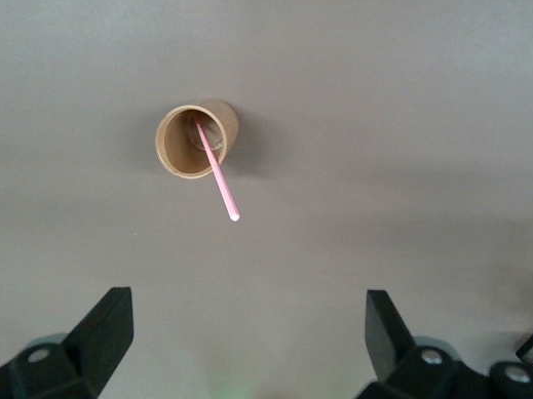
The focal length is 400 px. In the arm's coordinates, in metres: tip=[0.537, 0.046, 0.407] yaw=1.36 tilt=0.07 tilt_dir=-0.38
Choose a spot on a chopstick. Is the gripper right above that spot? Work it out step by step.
Chopstick: pixel (218, 175)
Spot straight below the gripper: (272, 144)
Error right in the image ≈ -0.055 m
Error up in the image ≈ -0.011 m
Image right, in the arm's axes = (cos(yaw), sin(yaw)) = (cos(1.36), sin(1.36)) = (0.209, 0.978)
Image up, in the arm's axes = (-sin(yaw), cos(yaw)) = (-0.978, 0.209)
Move = error right × image right + error up × image up = -0.055 × (0.209, 0.978) + (-0.011) × (-0.978, 0.209) = (-0.001, -0.056) m
Goal = tip + move = (0.537, 0.046) + (-0.001, -0.056) = (0.536, -0.010) m
Distance to move = √((-0.001)² + (-0.056)²) = 0.056 m
Lined up (within 0.02 m)? 0.056 ≥ 0.02, so no
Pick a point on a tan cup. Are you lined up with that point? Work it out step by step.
Tan cup: pixel (181, 143)
Spot straight below the gripper: (272, 144)
Error right in the image ≈ -0.114 m
Error up in the image ≈ 0.012 m
Image right, in the arm's axes = (cos(yaw), sin(yaw)) = (cos(1.36), sin(1.36)) = (0.209, 0.978)
Image up, in the arm's axes = (-sin(yaw), cos(yaw)) = (-0.978, 0.209)
Move = error right × image right + error up × image up = -0.114 × (0.209, 0.978) + 0.012 × (-0.978, 0.209) = (-0.036, -0.109) m
Goal = tip + move = (0.537, 0.046) + (-0.036, -0.109) = (0.501, -0.063) m
Distance to move = √((-0.036)² + (-0.109)²) = 0.115 m
Lined up (within 0.02 m)? 0.115 ≥ 0.02, so no
